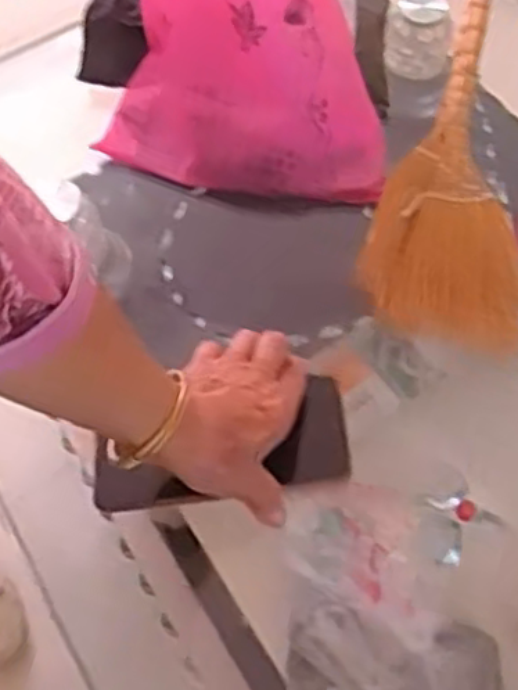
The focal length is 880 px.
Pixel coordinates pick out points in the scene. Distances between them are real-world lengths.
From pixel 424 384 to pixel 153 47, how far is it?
1.254 feet

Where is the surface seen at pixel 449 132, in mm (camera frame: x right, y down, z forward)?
(152, -170, 681)

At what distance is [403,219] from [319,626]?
0.309 metres

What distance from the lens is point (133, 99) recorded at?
71.5 centimetres

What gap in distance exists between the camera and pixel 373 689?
0.673 m

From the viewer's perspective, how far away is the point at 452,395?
80.1cm

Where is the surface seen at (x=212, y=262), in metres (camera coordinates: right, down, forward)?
(-0.054, -0.100, 1.045)

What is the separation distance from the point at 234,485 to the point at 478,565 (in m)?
0.288

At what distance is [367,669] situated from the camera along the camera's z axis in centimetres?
67.9

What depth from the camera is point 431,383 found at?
81.2 centimetres

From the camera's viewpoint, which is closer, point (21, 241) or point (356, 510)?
point (21, 241)

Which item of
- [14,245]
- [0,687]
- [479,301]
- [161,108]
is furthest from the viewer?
[0,687]

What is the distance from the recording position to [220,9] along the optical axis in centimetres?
62.5

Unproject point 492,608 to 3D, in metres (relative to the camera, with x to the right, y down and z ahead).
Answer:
(0.180, 0.198, 0.714)

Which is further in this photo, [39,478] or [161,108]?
[39,478]

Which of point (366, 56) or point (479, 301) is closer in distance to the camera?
point (479, 301)

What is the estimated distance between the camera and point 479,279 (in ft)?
2.016

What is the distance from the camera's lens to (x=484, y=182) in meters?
0.666

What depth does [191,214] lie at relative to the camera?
1.035 metres

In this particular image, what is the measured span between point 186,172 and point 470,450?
343 millimetres

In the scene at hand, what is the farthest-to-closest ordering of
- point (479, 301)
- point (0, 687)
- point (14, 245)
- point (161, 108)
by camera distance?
point (0, 687), point (161, 108), point (479, 301), point (14, 245)

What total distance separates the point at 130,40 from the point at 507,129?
37.1cm

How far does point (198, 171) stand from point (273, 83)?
102 millimetres
